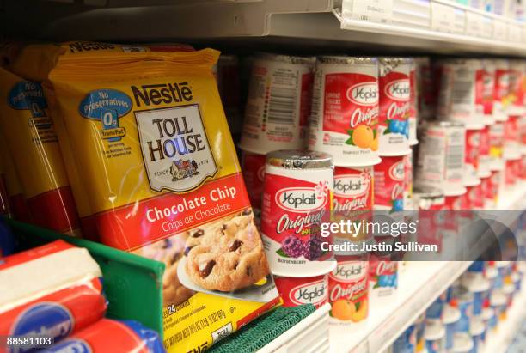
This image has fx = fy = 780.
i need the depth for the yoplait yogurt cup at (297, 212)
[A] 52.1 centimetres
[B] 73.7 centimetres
[A] 52.1 centimetres
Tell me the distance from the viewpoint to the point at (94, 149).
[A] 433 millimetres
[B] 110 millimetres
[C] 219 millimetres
[A] 433 millimetres
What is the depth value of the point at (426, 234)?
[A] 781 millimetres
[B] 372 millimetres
[A] 781 millimetres
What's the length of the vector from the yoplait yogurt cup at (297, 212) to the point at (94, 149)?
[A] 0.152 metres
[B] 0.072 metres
[A] 0.152 metres
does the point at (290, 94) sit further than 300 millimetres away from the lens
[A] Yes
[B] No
[A] Yes
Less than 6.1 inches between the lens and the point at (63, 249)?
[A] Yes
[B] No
[B] No
